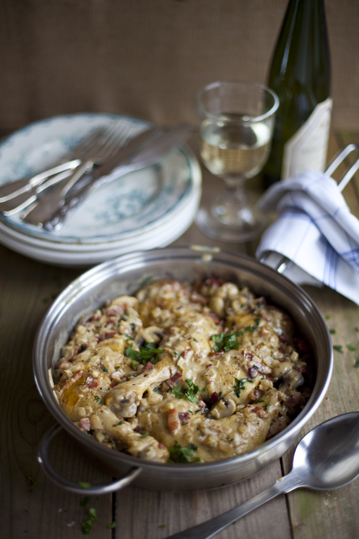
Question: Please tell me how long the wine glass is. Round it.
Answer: 7 inches.

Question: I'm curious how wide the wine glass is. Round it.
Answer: 3 inches.

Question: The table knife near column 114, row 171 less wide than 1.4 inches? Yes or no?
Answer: Yes.

